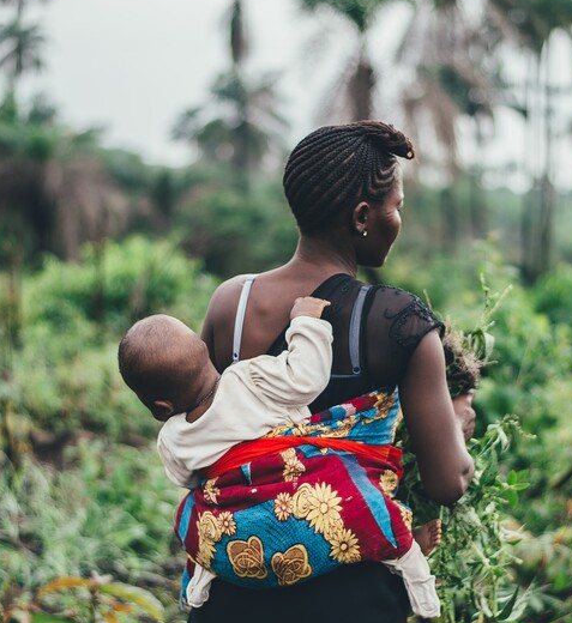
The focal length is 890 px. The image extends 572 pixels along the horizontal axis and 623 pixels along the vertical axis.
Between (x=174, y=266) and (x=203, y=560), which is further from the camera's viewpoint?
(x=174, y=266)

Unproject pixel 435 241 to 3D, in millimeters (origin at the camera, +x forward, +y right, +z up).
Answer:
(25459, 4318, 2018)

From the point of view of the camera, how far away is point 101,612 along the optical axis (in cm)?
323

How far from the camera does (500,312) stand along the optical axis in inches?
172

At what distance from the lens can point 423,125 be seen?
12748mm

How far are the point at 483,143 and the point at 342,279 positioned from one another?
2291cm

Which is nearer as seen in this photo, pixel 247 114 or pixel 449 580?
pixel 449 580

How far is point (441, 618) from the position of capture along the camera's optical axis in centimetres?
269

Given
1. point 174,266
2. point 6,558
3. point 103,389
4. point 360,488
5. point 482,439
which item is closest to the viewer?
point 360,488

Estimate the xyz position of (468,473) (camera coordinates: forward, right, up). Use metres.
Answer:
(1.73, 0.36, -0.32)

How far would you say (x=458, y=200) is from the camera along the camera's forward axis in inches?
1682

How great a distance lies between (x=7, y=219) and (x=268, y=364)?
15.4 m

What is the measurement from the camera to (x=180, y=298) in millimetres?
10220

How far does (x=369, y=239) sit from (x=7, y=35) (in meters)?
34.9

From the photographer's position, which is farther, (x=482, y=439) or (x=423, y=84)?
(x=423, y=84)

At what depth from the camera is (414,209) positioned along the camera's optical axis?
28.8 m

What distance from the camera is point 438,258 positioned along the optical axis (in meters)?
18.8

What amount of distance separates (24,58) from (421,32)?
23.4 m

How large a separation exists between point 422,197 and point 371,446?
30.1m

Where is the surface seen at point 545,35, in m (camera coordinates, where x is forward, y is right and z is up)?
(20.17, 5.89, 6.28)

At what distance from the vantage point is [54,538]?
4.25 meters

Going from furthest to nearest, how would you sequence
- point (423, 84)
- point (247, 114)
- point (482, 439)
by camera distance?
point (247, 114), point (423, 84), point (482, 439)

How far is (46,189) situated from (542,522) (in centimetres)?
1320
